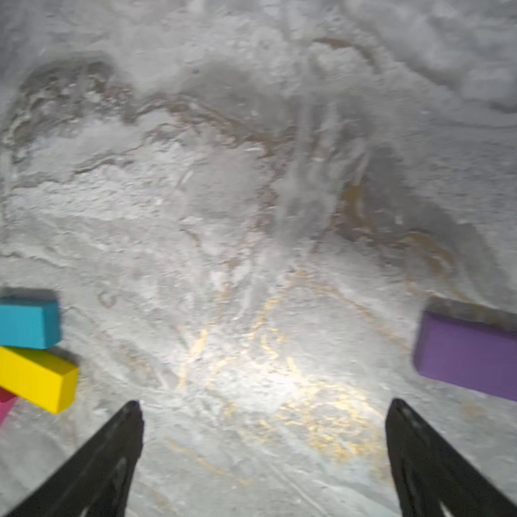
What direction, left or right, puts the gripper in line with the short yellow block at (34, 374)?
Left, I think.

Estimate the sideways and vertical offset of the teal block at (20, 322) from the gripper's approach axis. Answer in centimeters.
To line the gripper up with the teal block at (20, 322) in its own frame, it should move 17.9 cm left and 4.7 cm down.

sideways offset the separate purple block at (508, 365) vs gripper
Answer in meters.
Probably 0.120 m right.

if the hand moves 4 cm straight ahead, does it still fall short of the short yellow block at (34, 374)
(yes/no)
yes

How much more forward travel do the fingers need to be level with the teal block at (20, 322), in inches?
Approx. 4.0 in.

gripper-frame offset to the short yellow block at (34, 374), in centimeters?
The fingertips will meet the short yellow block at (34, 374) after a gripper-frame move of 17.0 cm left, 8.0 cm down and 8.7 cm forward.

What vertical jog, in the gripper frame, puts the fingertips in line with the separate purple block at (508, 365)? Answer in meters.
The TCP, moving up or down in the gripper's frame to center on the separate purple block at (508, 365), needs to go 0.024 m down.

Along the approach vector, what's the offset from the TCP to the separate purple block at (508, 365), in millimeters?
The separate purple block at (508, 365) is 44 mm ahead.

